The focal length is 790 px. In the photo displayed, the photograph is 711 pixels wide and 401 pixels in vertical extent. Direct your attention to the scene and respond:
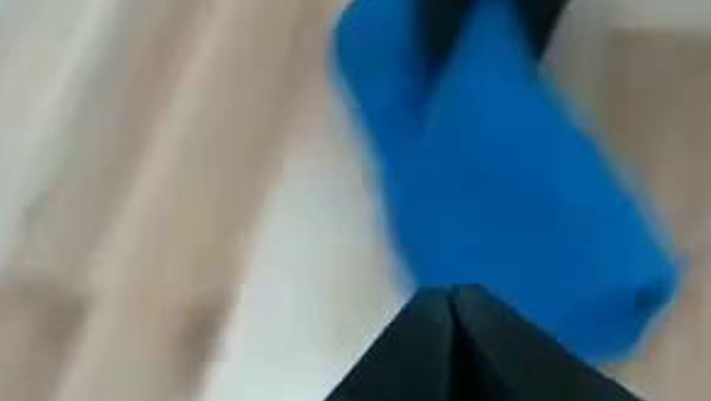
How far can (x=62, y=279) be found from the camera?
0.246 metres

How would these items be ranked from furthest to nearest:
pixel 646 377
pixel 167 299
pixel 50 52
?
pixel 50 52 > pixel 167 299 > pixel 646 377

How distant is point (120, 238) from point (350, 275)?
7.5 cm

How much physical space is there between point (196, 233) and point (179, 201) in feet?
0.042

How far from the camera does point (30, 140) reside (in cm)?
27.0

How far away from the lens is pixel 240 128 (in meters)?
0.252

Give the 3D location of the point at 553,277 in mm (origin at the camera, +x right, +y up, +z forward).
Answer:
(47, -18, 187)

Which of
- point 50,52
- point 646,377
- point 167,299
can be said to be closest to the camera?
point 646,377

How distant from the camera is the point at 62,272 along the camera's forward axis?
24.6cm

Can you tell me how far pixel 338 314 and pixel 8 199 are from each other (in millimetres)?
121

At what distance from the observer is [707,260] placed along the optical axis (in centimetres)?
20.4

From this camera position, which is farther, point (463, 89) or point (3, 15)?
point (3, 15)

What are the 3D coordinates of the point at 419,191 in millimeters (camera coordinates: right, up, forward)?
(17, 2, 208)

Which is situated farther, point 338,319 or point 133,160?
point 133,160

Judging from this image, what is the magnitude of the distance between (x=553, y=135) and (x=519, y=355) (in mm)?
120

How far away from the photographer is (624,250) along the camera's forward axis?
17.9 centimetres

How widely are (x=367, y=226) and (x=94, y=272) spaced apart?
0.282ft

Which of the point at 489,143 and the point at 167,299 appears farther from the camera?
the point at 167,299

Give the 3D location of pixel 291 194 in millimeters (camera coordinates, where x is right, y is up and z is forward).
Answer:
(-19, 2, 239)

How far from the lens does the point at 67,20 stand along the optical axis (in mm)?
287

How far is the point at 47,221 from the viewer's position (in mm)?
255

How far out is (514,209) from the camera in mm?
193

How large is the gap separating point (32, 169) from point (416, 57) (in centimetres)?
13.7
